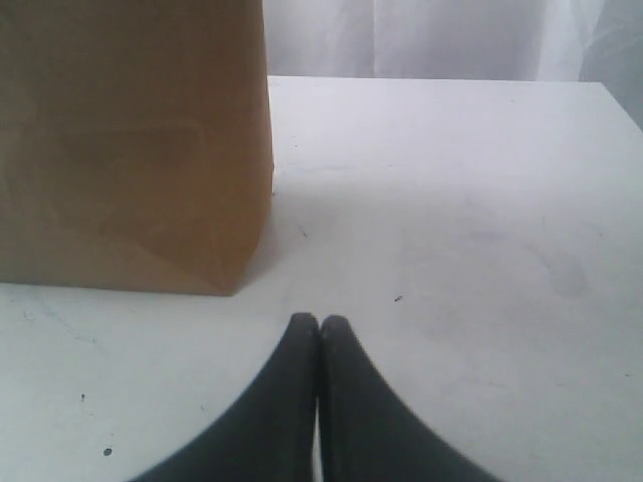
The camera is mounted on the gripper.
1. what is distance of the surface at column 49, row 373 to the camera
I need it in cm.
31.5 centimetres
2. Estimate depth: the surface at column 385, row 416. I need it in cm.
7.6 centimetres
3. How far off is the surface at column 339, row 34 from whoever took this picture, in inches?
29.6 inches
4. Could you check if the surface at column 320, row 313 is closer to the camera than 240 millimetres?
No
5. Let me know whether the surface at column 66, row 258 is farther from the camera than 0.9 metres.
No
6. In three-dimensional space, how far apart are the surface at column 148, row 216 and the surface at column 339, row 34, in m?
0.535 metres
